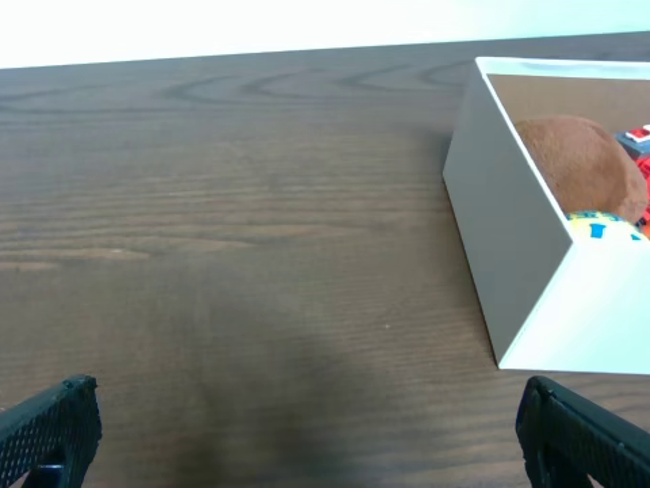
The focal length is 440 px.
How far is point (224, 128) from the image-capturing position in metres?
0.427

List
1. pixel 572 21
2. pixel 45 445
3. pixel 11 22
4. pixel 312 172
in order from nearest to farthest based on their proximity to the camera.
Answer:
pixel 45 445
pixel 312 172
pixel 11 22
pixel 572 21

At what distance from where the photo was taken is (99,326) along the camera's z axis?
26.1 cm

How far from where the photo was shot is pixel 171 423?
22.2cm

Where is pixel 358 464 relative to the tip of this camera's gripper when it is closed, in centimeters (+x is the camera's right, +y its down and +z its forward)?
(2.2, 7.3, 11.8)

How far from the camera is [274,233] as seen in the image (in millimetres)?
325

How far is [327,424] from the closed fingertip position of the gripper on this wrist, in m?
0.144

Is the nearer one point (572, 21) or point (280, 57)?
point (280, 57)

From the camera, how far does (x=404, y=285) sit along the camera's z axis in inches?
11.64

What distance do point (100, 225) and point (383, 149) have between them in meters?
0.250

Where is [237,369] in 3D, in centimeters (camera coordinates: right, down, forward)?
(-4.9, 7.1, 24.5)

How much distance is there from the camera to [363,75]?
522 millimetres

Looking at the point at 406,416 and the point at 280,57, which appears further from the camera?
the point at 280,57

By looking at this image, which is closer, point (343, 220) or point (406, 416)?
point (406, 416)

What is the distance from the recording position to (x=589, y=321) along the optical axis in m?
0.220

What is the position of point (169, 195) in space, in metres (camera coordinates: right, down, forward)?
(-0.126, -0.039, 0.351)

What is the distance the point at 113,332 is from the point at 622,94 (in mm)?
385

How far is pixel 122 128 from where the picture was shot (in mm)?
420

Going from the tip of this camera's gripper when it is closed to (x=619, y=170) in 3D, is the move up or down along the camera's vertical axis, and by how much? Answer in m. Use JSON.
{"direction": "up", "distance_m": 0.076}

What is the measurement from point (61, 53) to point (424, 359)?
21.62 inches

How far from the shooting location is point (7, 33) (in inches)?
19.37

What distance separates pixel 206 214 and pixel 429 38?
44.0 centimetres

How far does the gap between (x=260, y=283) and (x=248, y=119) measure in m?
0.214

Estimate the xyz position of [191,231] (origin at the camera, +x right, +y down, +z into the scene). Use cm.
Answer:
(-9.9, -0.9, 32.2)

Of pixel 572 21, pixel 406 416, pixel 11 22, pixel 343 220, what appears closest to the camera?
pixel 406 416

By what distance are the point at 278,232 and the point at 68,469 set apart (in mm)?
251

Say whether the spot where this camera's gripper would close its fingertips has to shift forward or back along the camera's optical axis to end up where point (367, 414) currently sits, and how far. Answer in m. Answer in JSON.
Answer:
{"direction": "forward", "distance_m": 0.137}
